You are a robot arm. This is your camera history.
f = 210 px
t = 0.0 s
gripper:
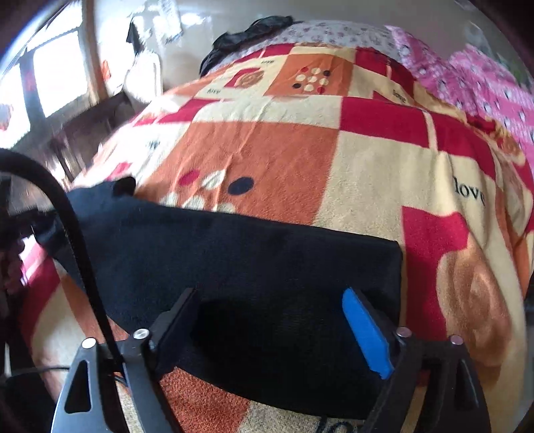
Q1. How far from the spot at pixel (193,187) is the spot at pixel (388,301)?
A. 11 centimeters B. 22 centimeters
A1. B

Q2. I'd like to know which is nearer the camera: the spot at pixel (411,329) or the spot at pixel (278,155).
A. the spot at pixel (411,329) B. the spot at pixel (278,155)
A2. A

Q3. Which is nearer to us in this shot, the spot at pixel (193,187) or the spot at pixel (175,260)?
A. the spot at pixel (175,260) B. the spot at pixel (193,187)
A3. A

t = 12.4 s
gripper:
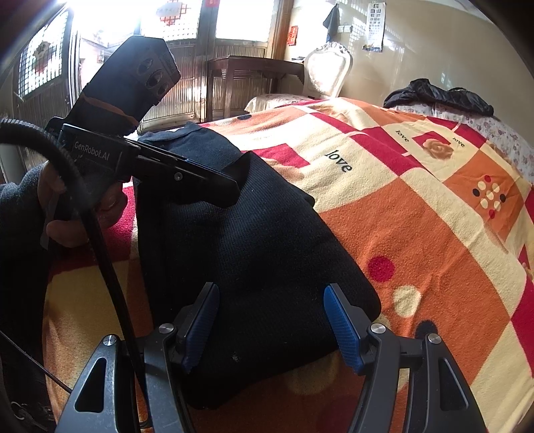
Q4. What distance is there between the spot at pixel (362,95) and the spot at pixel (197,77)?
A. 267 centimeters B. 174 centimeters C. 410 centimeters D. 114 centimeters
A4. B

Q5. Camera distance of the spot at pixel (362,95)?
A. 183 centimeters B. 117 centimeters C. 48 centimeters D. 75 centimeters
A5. B

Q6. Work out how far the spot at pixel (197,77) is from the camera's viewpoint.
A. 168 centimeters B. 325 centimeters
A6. A

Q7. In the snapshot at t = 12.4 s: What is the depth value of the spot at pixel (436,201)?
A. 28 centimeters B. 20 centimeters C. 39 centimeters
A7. B

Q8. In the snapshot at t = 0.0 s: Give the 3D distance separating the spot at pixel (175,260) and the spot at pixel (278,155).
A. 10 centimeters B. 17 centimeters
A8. B

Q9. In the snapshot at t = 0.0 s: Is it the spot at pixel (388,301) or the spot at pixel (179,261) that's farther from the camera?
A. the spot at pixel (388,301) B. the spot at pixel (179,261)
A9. B

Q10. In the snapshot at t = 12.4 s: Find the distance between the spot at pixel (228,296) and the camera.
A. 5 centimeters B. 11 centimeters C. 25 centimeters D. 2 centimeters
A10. B

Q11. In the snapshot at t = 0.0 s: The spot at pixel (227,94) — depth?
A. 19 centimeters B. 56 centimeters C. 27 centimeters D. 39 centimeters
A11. B

